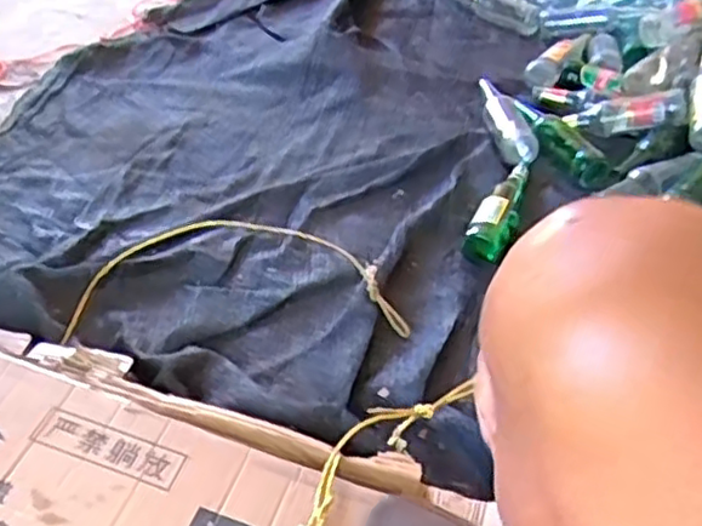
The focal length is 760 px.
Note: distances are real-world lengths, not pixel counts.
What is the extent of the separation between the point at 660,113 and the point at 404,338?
0.78 metres

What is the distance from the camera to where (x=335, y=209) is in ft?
4.45

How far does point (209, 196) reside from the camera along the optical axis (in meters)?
1.37

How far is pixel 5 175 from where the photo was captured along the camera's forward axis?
1386 millimetres

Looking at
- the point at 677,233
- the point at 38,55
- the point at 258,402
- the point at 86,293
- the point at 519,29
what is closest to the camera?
the point at 677,233

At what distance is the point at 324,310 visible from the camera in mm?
1152

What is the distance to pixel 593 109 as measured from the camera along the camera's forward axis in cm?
160.4

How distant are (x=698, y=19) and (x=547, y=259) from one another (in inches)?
68.38

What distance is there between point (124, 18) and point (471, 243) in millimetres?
1159

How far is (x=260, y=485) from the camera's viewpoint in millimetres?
838

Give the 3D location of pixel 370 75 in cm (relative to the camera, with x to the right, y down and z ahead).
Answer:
(4.3, -41.4, 168.9)

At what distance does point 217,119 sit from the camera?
159.8 cm

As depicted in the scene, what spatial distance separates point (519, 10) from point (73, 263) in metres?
1.41

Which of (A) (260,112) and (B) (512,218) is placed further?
(A) (260,112)

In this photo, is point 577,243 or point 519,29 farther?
point 519,29

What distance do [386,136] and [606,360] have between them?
4.255 feet

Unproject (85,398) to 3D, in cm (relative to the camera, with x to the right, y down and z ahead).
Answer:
(-31.7, 16.1, 90.2)

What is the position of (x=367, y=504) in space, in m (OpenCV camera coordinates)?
(0.018, 0.265, 0.838)

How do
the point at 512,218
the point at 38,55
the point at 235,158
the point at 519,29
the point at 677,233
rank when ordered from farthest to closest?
1. the point at 519,29
2. the point at 38,55
3. the point at 235,158
4. the point at 512,218
5. the point at 677,233

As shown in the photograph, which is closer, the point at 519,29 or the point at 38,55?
the point at 38,55

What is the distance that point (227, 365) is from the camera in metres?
1.03

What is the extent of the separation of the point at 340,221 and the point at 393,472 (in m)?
0.56

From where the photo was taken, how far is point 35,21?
1873 mm
